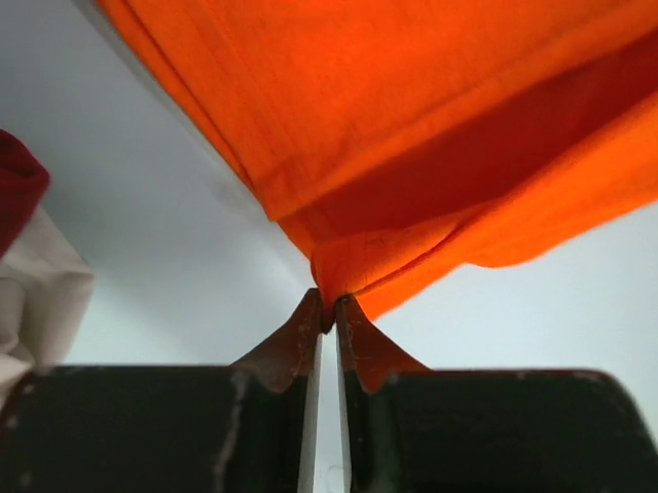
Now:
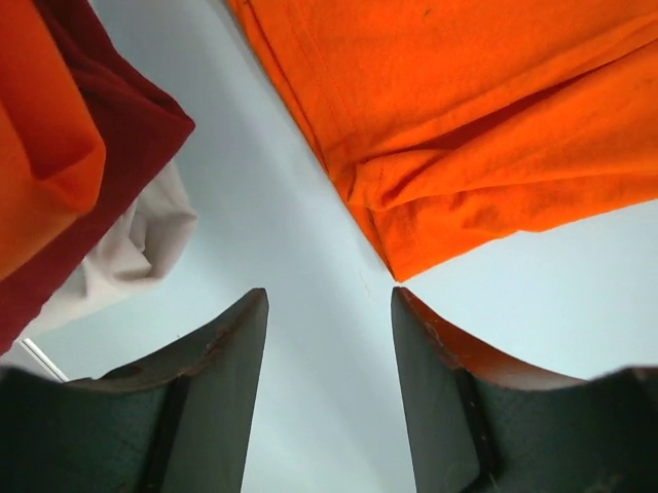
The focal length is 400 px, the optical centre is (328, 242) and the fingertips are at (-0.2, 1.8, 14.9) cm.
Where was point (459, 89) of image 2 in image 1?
[435, 88]
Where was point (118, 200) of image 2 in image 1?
out of view
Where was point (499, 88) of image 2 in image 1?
[488, 83]
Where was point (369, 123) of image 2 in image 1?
[314, 141]
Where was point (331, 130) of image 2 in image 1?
[263, 154]
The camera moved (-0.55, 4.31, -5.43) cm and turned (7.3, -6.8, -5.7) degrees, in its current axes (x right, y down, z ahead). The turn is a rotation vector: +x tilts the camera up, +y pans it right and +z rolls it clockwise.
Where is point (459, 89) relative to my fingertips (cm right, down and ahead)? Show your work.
In image 1: (435, 88)
Lens distortion: small
With the camera's turn undone = (435, 88) rotated by (-7.3, 6.8, 5.7) degrees = (495, 153)
Shift in y = 153 - 89 = 64 px
Pixels from centre = 153 - 242 = -89 px
Depth = (focal length × move down - pixels from centre × move ahead) / shift = (400 × 4.31 - (-89) × (-5.43)) / 64 = (1724 - 483.27) / 64 = 1240.73 / 64 = 19.4 cm
Right of the camera = (x - centre x) × depth / focal length = (459 - 328) × 19.4 / 400 = 6.4 cm
Down from the camera = (y - centre y) × depth / focal length = (89 - 242) × 19.4 / 400 = -7.4 cm
From the fingertips = (right, down, depth) - fingertips = (6.4, -7.4, 19.4) - (-0.2, 1.8, 14.9) = (6.6, -9.2, 4.5) cm
Would closing now pinch that exact spot? no
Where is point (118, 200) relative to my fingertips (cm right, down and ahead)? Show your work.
In image 1: out of view, so can't triangulate
Depth ≈ 17.3 cm
Right of the camera = (x - centre x) × depth / focal length = (118 - 328) × 17.3 / 400 = -9.1 cm
Down from the camera = (y - centre y) × depth / focal length = (200 - 242) × 17.3 / 400 = -1.8 cm
From the fingertips = (right, down, depth) - fingertips = (-9.1, -1.8, 17.3) - (-0.2, 1.8, 14.9) = (-8.9, -3.6, 2.4) cm
Would closing now pinch that exact spot? no
